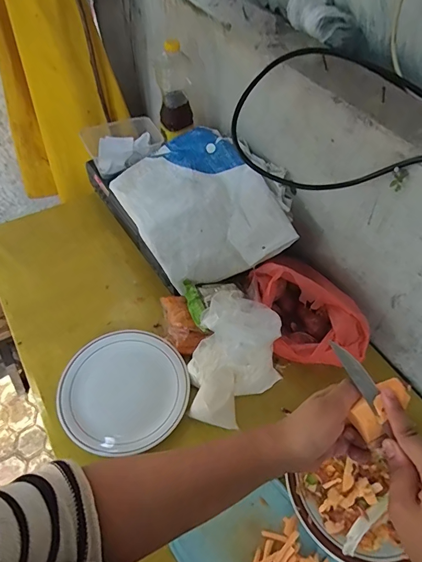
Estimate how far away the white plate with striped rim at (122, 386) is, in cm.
70.2
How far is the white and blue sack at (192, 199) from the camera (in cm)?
81.3
